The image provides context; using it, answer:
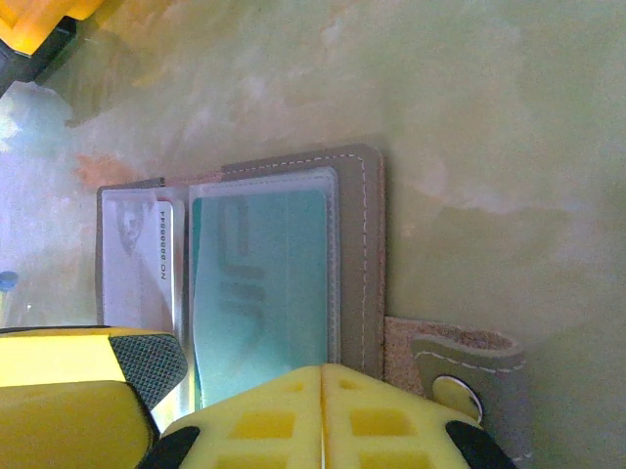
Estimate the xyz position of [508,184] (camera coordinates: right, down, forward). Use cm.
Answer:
(3.7, -1.0, 7.3)

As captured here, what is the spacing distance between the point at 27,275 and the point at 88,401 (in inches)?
12.05

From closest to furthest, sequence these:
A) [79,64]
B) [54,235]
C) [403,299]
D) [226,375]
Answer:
[403,299], [226,375], [79,64], [54,235]

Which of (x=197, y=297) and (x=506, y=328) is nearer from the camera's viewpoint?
(x=506, y=328)

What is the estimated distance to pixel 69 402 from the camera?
0.065 m

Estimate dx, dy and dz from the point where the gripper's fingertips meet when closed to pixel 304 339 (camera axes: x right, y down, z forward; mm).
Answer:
(-5, -10, 3)

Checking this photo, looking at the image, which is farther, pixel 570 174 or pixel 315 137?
pixel 315 137

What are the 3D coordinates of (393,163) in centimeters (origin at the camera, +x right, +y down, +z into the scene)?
(1.8, -1.7, 8.9)

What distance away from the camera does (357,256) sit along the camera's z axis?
0.093 meters

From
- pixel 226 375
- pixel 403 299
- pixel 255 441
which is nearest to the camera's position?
pixel 255 441

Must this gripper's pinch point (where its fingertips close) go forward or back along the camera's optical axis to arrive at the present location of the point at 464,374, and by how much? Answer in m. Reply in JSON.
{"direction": "back", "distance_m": 0.018}

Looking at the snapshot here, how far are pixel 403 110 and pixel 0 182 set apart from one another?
432mm

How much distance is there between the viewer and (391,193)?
0.090m

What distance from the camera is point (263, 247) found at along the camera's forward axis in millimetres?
105

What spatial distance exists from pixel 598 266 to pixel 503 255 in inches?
0.60

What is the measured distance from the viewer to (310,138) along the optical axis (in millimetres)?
106

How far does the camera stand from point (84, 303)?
22.2 centimetres

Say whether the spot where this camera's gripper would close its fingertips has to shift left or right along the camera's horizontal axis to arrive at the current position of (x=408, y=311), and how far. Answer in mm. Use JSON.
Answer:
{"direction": "right", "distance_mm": 19}

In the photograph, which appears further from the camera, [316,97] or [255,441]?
[316,97]

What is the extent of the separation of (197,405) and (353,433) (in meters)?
0.085

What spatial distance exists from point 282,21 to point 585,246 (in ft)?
0.327

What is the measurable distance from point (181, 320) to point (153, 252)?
2.8 cm

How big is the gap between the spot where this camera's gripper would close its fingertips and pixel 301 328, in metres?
0.014

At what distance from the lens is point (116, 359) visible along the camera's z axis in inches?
4.89

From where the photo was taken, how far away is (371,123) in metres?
0.093

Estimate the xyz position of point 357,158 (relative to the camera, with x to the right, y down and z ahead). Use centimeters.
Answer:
(1.0, -1.9, 9.4)

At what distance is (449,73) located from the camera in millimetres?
80
